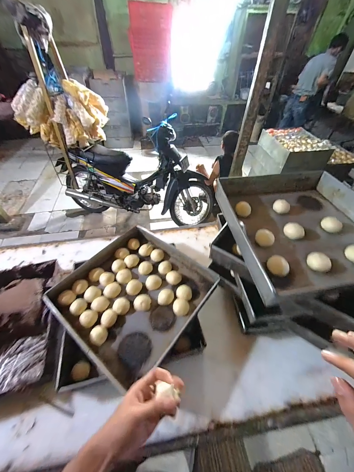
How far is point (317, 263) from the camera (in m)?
0.48
